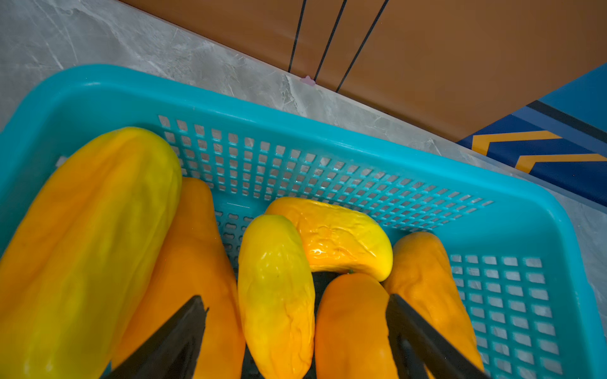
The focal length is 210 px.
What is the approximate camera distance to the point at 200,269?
0.446ft

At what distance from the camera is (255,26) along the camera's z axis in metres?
0.252

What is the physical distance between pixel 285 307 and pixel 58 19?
35.7 centimetres

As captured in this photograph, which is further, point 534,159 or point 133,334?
point 534,159

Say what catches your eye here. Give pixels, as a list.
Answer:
- perforated basket (328, 183)

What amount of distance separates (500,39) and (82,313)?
34.9cm

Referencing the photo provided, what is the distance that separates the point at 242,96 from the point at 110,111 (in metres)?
0.145

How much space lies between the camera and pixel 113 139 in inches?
4.57

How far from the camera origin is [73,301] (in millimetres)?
86

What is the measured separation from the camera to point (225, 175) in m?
0.175

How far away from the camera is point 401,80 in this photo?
0.263 meters

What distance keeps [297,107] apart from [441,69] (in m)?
0.165

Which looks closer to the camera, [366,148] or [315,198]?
[366,148]

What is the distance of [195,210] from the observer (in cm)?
15.7

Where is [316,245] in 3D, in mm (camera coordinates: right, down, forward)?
(15, 43, 163)

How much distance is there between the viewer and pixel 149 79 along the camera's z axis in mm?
119

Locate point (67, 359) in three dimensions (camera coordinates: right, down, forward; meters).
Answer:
(-0.092, 0.065, 0.085)

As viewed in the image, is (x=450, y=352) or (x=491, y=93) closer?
(x=450, y=352)
